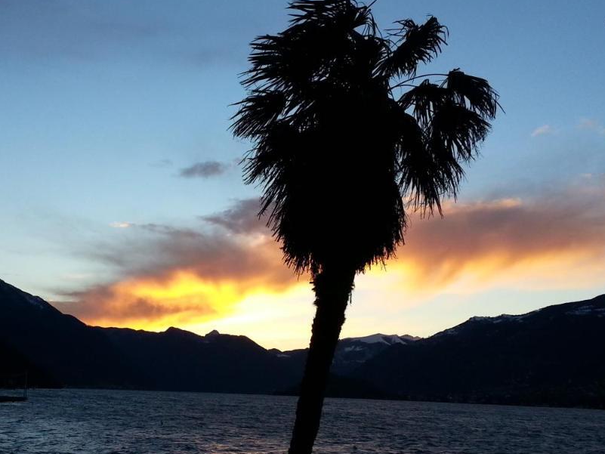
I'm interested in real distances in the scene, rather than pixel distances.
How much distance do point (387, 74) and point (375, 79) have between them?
482 millimetres

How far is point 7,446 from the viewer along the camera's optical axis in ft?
235

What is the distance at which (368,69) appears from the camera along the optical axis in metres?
10.9

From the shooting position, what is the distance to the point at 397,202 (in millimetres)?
10856

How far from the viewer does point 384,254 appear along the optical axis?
35.6ft

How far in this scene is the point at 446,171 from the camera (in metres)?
11.3

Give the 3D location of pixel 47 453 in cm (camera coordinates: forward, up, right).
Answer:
(6652, -2261, -2542)

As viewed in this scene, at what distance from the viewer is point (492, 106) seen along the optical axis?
37.5 ft

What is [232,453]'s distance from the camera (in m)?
74.9

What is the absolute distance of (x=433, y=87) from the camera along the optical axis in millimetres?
11390

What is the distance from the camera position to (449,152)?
11.3 m

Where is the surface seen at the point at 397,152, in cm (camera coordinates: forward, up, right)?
(1103, 120, 151)

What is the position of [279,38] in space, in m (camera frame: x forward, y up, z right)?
(10.77, 3.01, -0.38)
